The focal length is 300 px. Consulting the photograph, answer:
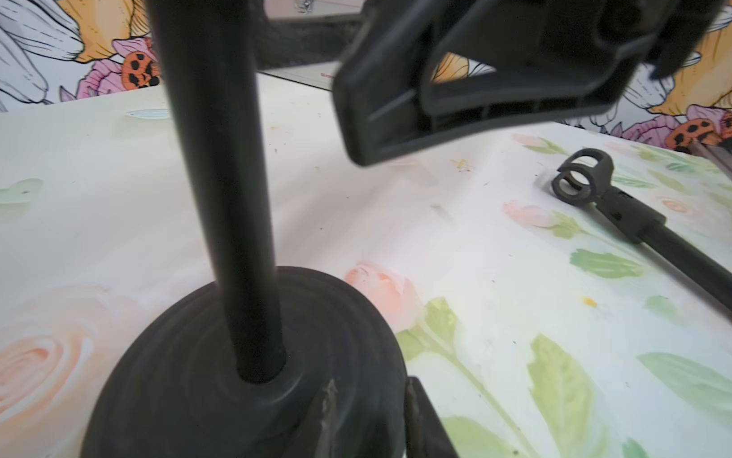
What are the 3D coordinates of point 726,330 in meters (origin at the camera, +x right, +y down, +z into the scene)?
(0.213, 0.056, 0.174)

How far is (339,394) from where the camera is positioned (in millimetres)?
108

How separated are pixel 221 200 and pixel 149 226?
0.180 m

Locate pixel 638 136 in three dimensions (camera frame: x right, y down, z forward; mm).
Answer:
(451, -143, 485)

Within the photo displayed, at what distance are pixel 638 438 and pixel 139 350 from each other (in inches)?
7.92

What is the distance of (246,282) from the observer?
0.255 feet

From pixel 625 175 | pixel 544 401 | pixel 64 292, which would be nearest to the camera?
pixel 544 401

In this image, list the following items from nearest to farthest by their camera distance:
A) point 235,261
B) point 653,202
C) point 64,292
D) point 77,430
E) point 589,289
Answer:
point 235,261 → point 77,430 → point 64,292 → point 589,289 → point 653,202

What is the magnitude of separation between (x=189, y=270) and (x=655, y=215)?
12.67 inches

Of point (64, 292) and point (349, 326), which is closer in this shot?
point (349, 326)

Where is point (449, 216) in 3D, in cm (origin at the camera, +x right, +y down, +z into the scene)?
(6.7, -0.9, 24.1)

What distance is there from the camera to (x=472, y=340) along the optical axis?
0.155 metres

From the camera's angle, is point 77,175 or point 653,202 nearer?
point 77,175

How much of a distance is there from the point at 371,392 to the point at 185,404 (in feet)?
0.201

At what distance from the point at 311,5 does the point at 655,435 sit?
21.15 inches

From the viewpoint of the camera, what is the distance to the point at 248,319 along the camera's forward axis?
86 millimetres

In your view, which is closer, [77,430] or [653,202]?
[77,430]

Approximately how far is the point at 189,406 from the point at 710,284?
11.52 inches

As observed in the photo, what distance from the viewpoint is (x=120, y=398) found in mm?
100

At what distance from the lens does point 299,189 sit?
25.4 centimetres

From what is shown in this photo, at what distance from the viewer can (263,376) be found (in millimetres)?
104

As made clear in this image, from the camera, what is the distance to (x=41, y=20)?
34.7cm

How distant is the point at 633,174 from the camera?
34.1 cm
